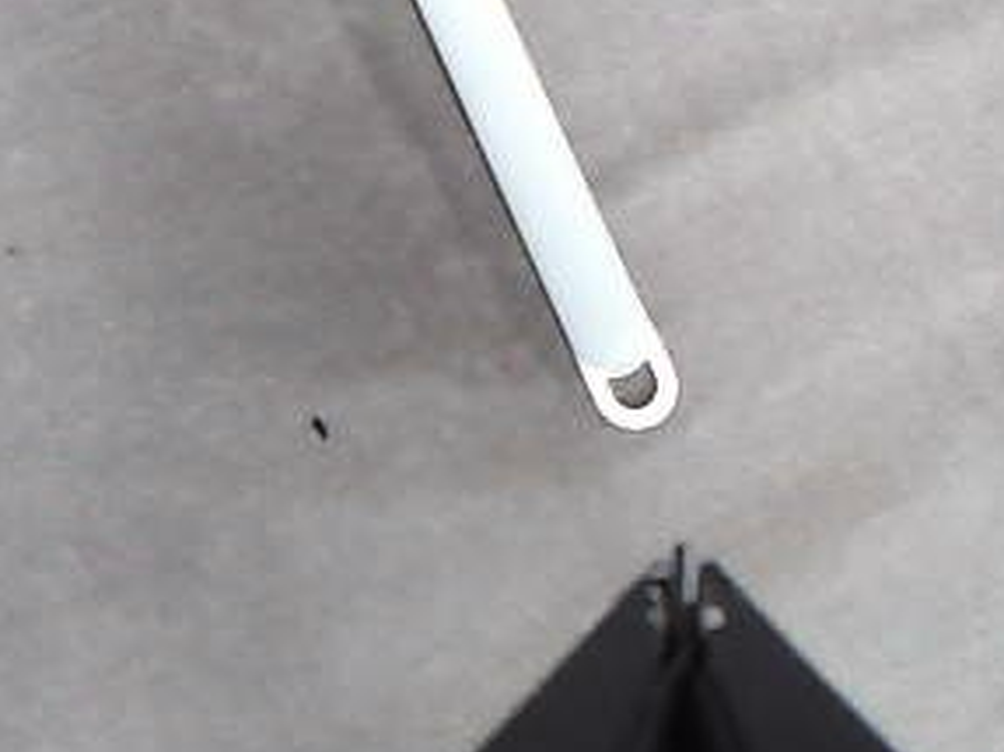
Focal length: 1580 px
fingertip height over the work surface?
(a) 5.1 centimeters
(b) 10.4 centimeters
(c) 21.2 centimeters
(c) 21.2 centimeters
